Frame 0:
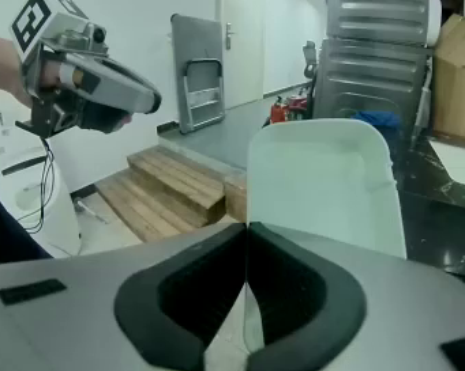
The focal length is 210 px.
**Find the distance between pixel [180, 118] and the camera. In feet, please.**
6.2

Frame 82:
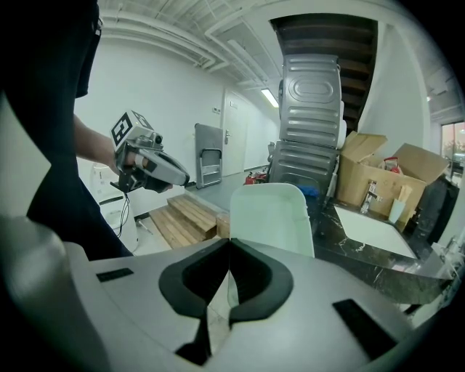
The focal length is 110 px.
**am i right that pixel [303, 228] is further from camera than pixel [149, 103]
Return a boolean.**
false

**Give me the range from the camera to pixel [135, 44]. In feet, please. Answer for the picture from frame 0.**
4.7

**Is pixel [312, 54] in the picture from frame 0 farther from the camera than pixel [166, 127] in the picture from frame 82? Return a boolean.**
true

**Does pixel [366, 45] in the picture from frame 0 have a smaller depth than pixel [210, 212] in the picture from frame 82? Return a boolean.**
true

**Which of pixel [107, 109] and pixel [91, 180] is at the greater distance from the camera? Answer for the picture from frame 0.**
pixel [91, 180]

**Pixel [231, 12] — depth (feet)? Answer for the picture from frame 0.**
6.6

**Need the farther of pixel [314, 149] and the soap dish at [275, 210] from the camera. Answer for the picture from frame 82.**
pixel [314, 149]

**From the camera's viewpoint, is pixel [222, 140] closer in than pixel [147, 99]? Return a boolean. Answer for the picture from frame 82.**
false

